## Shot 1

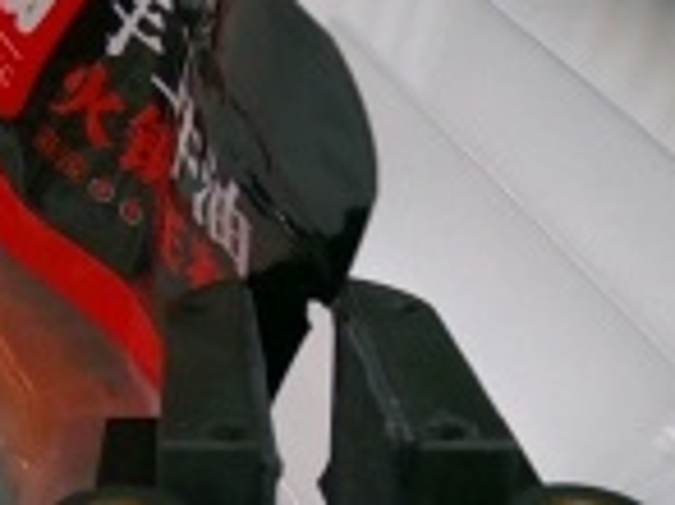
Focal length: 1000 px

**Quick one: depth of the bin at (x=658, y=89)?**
28.5 centimeters

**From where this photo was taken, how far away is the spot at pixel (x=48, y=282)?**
13.4 centimeters

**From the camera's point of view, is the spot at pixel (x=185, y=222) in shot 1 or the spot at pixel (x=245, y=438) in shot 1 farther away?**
the spot at pixel (x=185, y=222) in shot 1

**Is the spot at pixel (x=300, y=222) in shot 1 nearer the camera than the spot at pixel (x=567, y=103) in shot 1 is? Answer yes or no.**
yes

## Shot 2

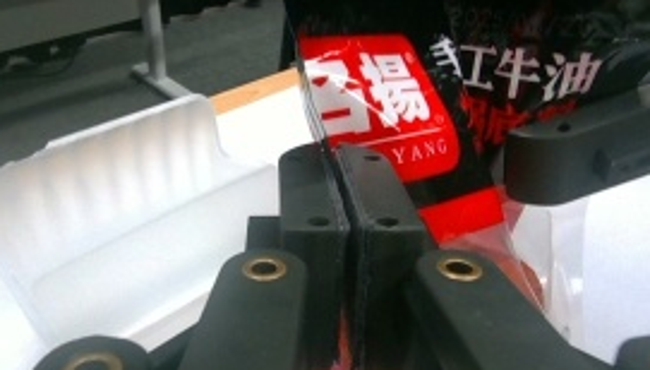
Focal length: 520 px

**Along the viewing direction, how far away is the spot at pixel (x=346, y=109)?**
10.8 centimeters

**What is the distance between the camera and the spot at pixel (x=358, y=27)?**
11.0 centimeters

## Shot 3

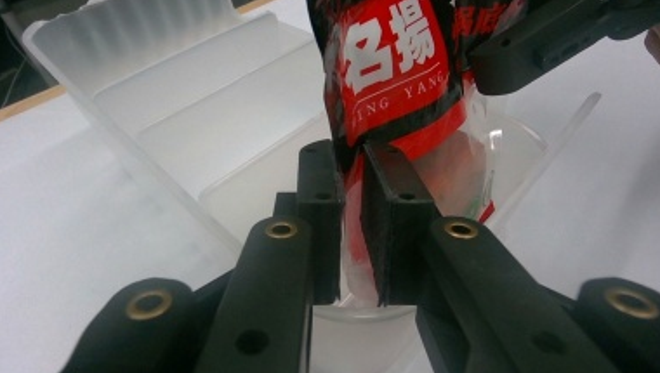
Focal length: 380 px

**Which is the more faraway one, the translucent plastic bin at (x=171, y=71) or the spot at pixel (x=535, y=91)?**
the spot at pixel (x=535, y=91)

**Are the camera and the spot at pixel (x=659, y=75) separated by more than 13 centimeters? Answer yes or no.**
yes

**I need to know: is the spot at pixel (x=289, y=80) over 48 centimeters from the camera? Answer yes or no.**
no

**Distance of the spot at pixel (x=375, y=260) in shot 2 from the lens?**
8.0 centimeters

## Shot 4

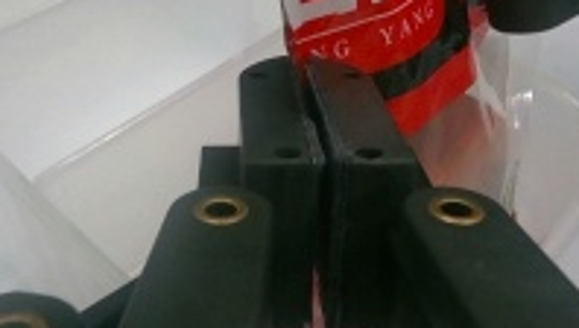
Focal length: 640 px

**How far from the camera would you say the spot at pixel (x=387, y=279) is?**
8.5 centimeters

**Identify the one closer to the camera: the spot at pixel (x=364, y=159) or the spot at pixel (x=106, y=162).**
the spot at pixel (x=364, y=159)

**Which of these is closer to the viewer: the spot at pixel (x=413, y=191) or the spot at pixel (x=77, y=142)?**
the spot at pixel (x=413, y=191)

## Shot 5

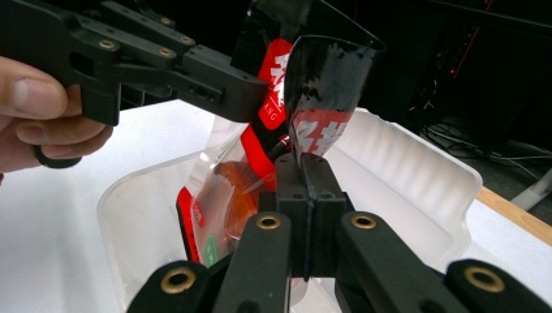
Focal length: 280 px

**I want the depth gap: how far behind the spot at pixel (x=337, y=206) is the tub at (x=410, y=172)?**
17.3 centimeters

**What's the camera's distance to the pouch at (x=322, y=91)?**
9.8 centimeters

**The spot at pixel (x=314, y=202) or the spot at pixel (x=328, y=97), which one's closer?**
the spot at pixel (x=314, y=202)

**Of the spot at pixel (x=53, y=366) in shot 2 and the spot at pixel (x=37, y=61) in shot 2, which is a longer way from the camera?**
the spot at pixel (x=37, y=61) in shot 2

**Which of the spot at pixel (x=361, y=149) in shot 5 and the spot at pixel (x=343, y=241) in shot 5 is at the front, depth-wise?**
the spot at pixel (x=343, y=241) in shot 5

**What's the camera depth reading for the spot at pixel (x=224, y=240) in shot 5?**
13.5 centimeters

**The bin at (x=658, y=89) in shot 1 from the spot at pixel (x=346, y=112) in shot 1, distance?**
21.0 centimeters

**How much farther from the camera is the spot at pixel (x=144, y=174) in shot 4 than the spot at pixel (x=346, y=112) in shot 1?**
12.4 centimeters

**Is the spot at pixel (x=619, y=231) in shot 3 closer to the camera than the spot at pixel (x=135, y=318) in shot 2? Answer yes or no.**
yes

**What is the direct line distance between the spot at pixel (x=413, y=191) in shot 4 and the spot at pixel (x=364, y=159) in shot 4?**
0.7 centimeters

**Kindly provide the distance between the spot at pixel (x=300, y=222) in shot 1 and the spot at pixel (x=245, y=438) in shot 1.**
2.9 centimeters

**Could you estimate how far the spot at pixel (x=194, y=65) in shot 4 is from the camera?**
25.6 centimeters

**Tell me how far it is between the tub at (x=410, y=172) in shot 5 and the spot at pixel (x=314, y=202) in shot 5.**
20.4 centimeters

